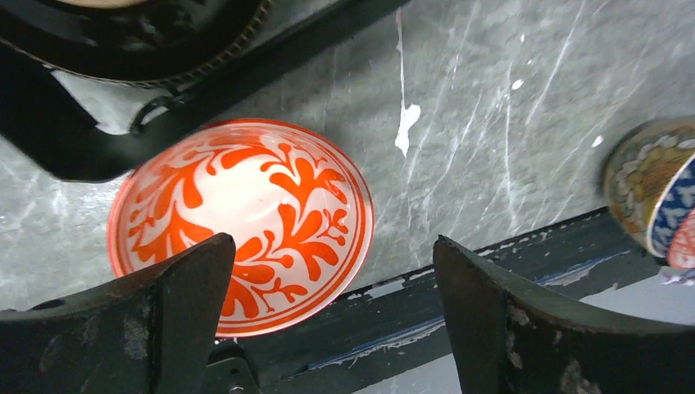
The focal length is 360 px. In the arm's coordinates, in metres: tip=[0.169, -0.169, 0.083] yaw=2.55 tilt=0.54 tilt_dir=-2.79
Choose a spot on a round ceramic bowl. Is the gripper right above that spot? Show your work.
Round ceramic bowl: pixel (650, 160)
Spot straight below the gripper: (301, 187)
Gap right in the image: about 0.250 m
Gap up in the image: about -0.002 m
Image right, in the arm's axes = (cos(yaw), sin(yaw)) = (cos(2.55), sin(2.55)) = (-0.830, 0.558)
Image up, in the arm's axes = (-sin(yaw), cos(yaw)) = (-0.558, -0.830)
Move = gap right * image right + gap up * image up = 0.250 * (-0.830, 0.558) + (-0.002) * (-0.558, -0.830) = (-0.206, 0.141) m
New position = tip + move = (0.169, -0.169) + (-0.206, 0.141) = (-0.037, -0.028) m
Length of the move = sqrt((-0.206)^2 + 0.141^2) = 0.250 m
Lined up (within 0.02 m)? 0.250 >= 0.02, so no
